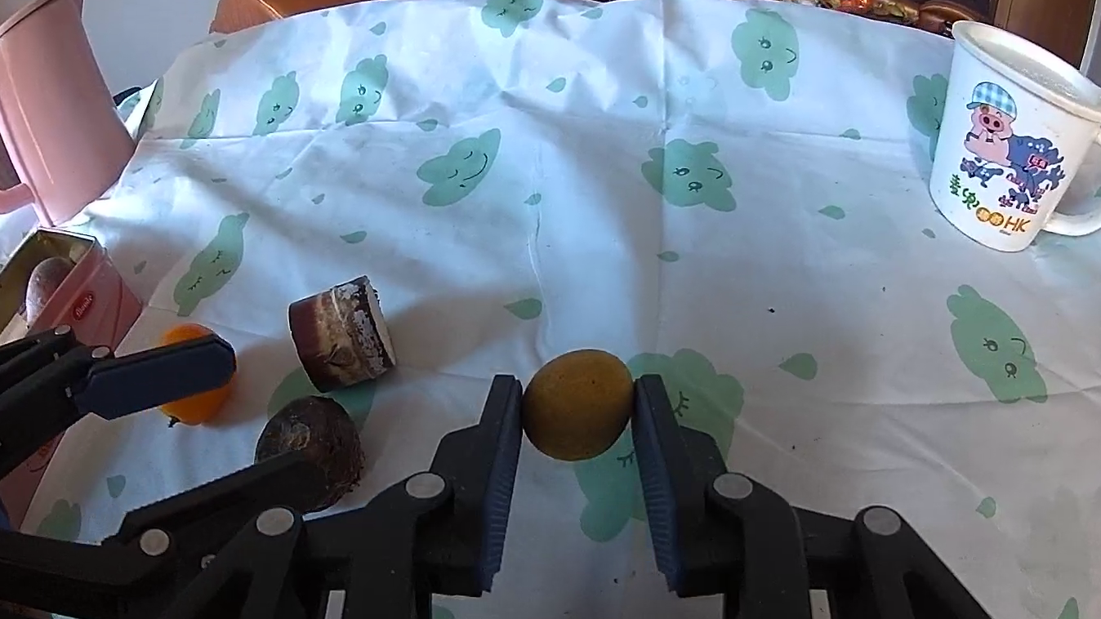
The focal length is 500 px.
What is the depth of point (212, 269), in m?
0.22
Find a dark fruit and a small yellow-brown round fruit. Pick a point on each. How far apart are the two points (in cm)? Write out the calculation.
Dark fruit: at (314, 426), depth ≈ 12.6 cm
Small yellow-brown round fruit: at (577, 397), depth ≈ 11.2 cm
Gap across the image ≈ 7.8 cm
Depth gap = 12.6 − 11.2 = 1.4 cm
Distance = √(gap across the image² + depth gap²) = √(7.8² + 1.4²) = 7.9 cm
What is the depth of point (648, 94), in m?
0.29
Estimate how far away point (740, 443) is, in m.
0.14
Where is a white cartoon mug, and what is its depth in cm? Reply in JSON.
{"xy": [986, 190], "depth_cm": 18.0}
